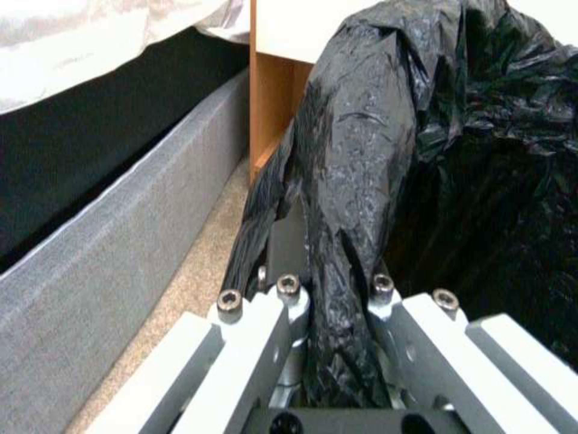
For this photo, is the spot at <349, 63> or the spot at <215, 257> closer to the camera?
the spot at <349, 63>
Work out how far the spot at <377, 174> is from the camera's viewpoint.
about 10.7 cm
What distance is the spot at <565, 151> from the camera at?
about 16.5 cm
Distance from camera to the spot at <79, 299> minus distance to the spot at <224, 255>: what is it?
about -25.5 cm
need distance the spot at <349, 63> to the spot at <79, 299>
about 39.9 cm
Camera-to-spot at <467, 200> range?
about 19.5 cm
